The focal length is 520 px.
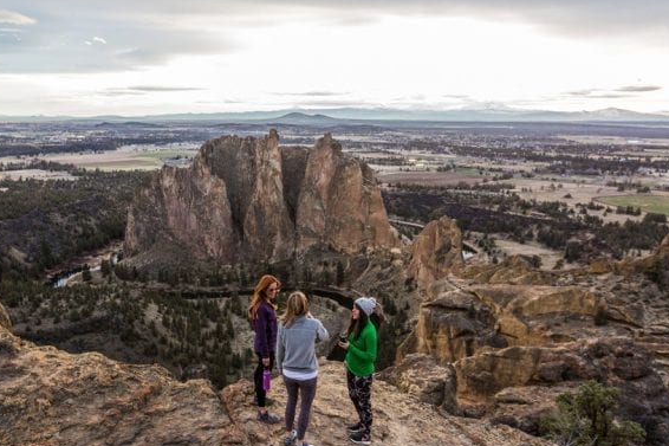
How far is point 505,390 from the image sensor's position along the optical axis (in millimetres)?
17402

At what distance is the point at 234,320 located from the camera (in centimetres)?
5975

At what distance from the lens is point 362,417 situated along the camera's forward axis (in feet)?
33.8

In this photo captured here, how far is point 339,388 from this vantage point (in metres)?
13.2

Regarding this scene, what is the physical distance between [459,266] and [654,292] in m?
25.3

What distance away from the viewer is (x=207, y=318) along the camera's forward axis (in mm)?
58031

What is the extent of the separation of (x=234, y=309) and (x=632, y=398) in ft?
168

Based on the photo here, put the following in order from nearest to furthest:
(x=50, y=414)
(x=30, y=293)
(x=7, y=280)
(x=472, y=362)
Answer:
1. (x=50, y=414)
2. (x=472, y=362)
3. (x=30, y=293)
4. (x=7, y=280)

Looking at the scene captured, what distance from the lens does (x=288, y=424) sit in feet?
32.7

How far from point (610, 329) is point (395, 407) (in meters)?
15.7

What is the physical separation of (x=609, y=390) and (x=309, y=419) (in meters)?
8.00

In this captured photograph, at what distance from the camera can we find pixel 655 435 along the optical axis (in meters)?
15.4

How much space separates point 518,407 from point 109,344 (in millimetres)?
39523

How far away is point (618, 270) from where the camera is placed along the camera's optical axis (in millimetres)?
30499

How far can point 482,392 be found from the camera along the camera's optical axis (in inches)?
793

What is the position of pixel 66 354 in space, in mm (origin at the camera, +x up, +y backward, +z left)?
(-3083, -11818, 6275)

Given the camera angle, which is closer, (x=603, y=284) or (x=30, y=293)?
(x=603, y=284)

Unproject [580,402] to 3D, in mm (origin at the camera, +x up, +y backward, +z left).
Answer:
(-4449, -13427, -6052)

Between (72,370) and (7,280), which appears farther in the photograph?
(7,280)

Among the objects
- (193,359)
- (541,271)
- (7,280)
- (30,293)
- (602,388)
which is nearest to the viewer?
(602,388)

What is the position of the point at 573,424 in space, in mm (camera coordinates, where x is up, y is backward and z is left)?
(-4621, -12455, -5459)

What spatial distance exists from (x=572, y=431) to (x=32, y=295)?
6020 centimetres

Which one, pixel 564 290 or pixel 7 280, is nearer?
pixel 564 290
